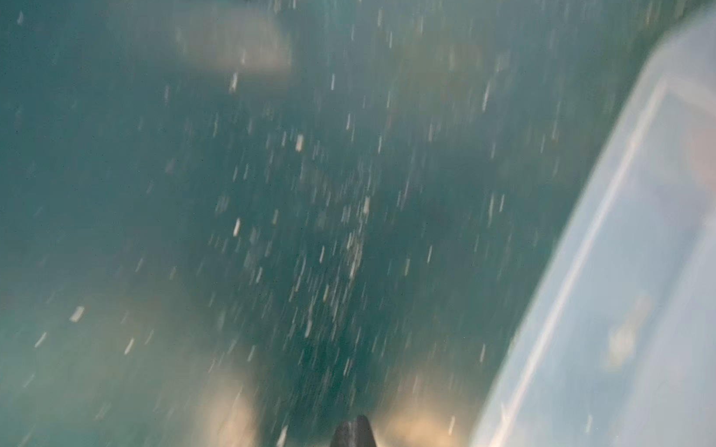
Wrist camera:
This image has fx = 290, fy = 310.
<question>Need depth of the spot at column 24, row 429 from the camera. Measure in m. Just the number.</question>
<answer>0.091</answer>
<question>Distance of the spot at column 448, row 64 relative to the spot at column 207, row 416 (m)? Just the number.</question>
<answer>0.147</answer>
<question>Find the depth of the spot at column 602, row 60. Measure in m. Just the number.</question>
<answer>0.121</answer>
<question>In this picture, how far from the camera is the spot at column 207, row 416 (m)? Just the number.</question>
<answer>0.095</answer>
<question>What's the distance from my viewpoint to the spot at column 448, row 64 (m)? Just the number.</question>
<answer>0.116</answer>
<question>Give the depth of the spot at column 12, row 185 relative to the camera. Measure in m. Just the number.</question>
<answer>0.099</answer>
